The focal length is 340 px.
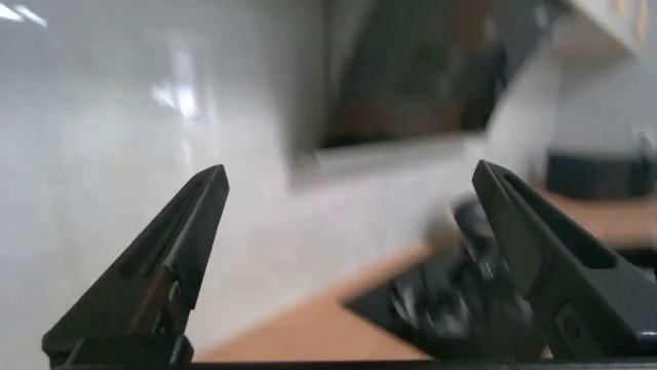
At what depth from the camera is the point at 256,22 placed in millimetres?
658

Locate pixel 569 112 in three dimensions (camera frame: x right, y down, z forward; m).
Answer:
(1.301, -0.407, 1.772)

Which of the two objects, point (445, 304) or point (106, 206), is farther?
point (445, 304)

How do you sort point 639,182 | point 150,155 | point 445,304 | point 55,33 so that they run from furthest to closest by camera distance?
point 639,182 → point 445,304 → point 150,155 → point 55,33

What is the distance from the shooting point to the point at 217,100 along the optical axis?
0.641m

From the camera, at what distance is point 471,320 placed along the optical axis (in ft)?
2.650

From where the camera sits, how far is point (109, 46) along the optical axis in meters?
0.506

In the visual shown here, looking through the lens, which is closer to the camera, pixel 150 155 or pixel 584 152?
pixel 150 155

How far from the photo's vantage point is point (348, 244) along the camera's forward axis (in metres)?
1.023

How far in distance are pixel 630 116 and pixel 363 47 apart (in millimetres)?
1702

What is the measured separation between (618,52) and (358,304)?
1.625 meters

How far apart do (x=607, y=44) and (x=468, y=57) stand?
964 mm

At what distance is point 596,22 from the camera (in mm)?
1066

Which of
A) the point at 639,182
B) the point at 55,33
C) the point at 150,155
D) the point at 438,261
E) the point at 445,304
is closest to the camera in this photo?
the point at 55,33

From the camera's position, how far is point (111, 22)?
0.499 meters

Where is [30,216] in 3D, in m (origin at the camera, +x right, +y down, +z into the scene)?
(-0.439, 0.042, 0.484)

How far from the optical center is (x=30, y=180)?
47.5cm

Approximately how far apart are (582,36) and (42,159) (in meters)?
1.660

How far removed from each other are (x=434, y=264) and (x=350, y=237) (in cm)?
30.3

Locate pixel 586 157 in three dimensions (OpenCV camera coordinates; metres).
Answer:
(1.226, -0.143, 1.555)

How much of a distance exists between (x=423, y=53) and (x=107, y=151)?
67.0 centimetres

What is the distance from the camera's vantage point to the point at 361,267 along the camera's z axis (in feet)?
3.561

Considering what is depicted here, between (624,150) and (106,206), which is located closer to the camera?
(106,206)
